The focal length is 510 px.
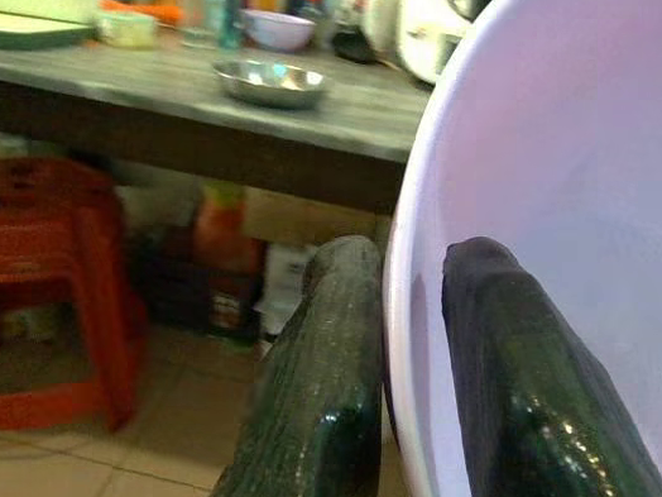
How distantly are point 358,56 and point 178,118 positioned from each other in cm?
59.9

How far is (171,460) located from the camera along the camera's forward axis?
1016 millimetres

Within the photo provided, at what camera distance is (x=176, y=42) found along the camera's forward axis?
945 millimetres

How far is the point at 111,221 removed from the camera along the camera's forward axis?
36.85 inches

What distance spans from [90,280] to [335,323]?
0.959m

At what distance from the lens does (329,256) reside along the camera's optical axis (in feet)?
0.280

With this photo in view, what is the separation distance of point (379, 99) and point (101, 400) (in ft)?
2.553

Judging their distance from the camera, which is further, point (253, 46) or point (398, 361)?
point (253, 46)

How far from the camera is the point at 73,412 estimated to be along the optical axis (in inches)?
39.50

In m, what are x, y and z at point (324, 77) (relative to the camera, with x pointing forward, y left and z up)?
(0.684, 0.009, 0.230)

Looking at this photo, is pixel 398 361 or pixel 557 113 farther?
pixel 557 113

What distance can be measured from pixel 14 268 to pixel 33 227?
7.6 cm

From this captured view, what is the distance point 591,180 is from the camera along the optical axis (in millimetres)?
119

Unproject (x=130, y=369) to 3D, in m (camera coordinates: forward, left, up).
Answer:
(1.054, 0.402, -0.243)

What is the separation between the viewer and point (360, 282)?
7.7cm

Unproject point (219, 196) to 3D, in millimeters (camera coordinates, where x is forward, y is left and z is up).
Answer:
(1252, 270, 126)

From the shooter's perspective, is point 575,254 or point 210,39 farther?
point 210,39

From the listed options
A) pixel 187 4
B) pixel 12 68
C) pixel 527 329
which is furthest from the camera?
pixel 187 4

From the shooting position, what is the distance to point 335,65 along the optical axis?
0.995 m

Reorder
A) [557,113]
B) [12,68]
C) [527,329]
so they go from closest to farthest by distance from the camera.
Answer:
[527,329], [557,113], [12,68]

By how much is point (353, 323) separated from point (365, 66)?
1048 mm

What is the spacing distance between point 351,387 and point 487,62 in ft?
0.195

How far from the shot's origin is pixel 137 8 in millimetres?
1098
